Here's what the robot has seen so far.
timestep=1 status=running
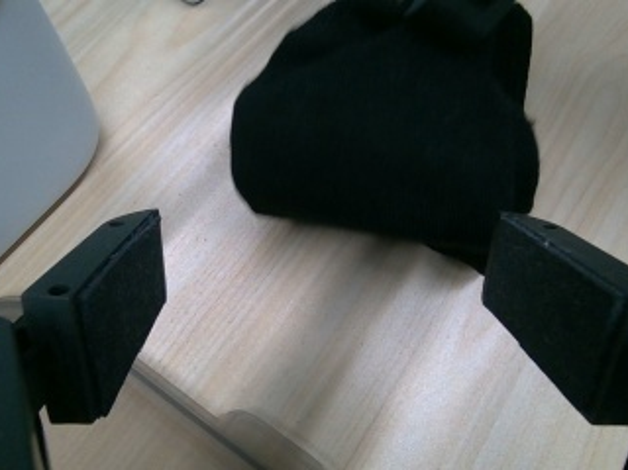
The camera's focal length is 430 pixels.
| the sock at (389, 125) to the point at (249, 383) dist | 97 millimetres |
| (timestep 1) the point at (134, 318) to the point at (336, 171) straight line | 75 millimetres |
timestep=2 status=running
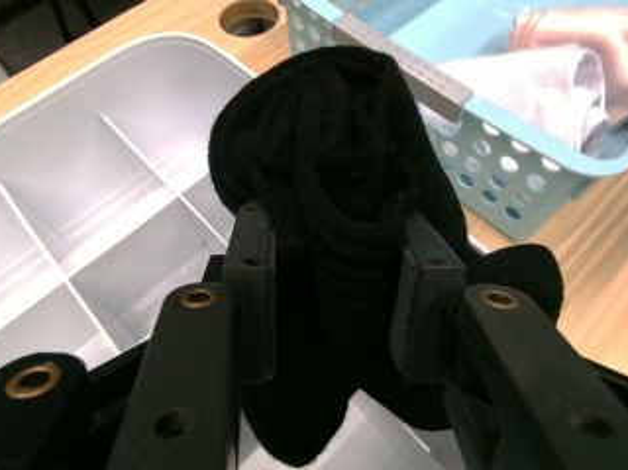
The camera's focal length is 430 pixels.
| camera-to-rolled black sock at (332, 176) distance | 87 millimetres |
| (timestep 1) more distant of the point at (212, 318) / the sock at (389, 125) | the point at (212, 318) |
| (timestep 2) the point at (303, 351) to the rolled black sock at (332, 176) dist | 39 millimetres |
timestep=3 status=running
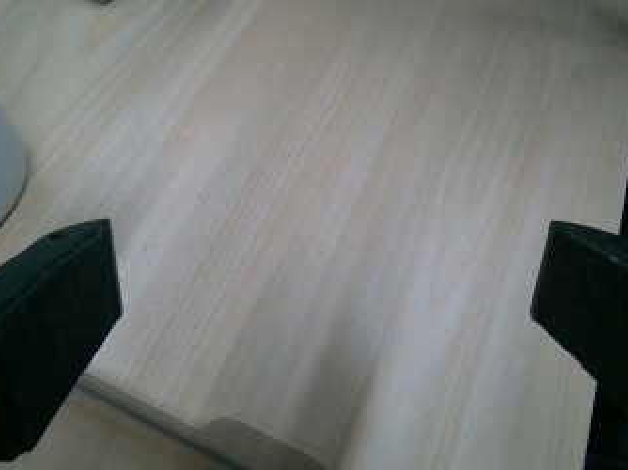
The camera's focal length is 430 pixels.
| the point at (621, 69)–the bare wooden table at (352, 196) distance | 168 millimetres |
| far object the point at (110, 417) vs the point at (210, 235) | the point at (210, 235) |
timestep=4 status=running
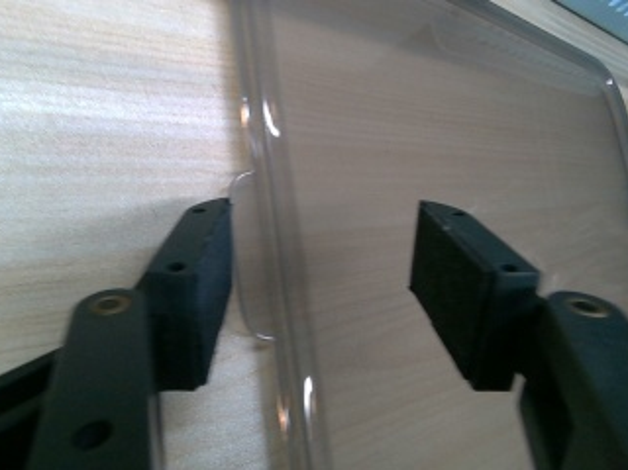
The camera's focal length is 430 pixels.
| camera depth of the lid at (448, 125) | 183 millimetres |
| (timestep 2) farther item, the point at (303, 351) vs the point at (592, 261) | the point at (592, 261) |
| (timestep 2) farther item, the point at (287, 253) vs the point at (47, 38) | the point at (47, 38) |
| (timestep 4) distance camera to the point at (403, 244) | 151 millimetres |
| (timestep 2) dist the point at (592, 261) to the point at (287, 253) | 222 millimetres |
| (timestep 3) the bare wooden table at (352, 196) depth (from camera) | 174 millimetres |
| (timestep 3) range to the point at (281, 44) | 198 millimetres |
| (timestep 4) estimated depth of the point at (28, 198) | 86 millimetres |
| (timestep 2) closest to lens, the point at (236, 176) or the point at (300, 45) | the point at (236, 176) |
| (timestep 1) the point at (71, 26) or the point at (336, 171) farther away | the point at (71, 26) |
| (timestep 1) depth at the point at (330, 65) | 130 millimetres |
